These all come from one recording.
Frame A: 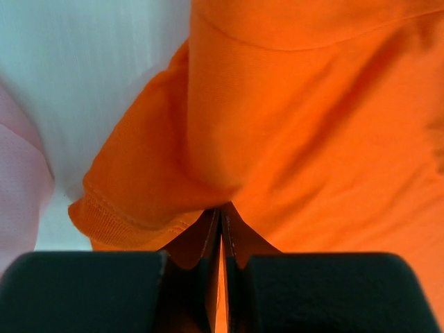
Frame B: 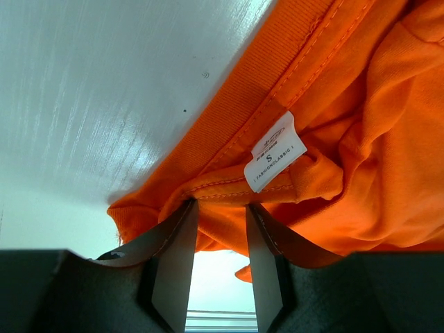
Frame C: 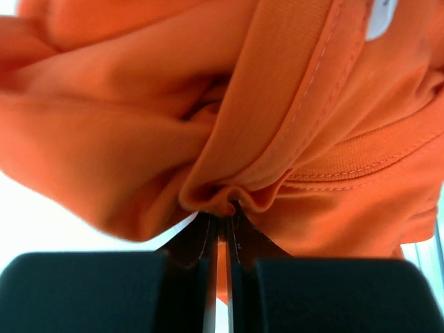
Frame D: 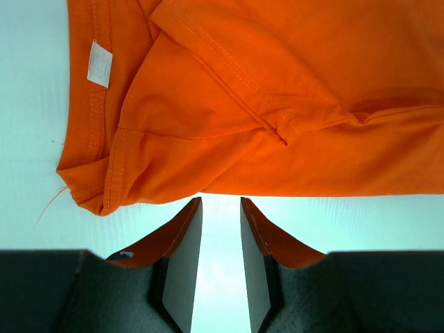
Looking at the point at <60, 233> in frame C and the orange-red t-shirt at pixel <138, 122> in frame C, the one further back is the point at <60, 233> in frame C.
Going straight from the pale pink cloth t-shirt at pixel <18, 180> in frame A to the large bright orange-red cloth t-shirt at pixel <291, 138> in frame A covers 0.121 m.
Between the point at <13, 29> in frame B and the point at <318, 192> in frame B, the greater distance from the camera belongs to the point at <318, 192> in frame B.
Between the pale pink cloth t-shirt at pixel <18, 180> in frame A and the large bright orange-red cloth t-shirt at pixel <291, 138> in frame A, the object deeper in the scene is the large bright orange-red cloth t-shirt.
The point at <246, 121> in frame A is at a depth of 0.111 m.
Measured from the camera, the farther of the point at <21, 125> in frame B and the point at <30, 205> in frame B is the point at <30, 205> in frame B.
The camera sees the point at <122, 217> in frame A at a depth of 0.119 m.
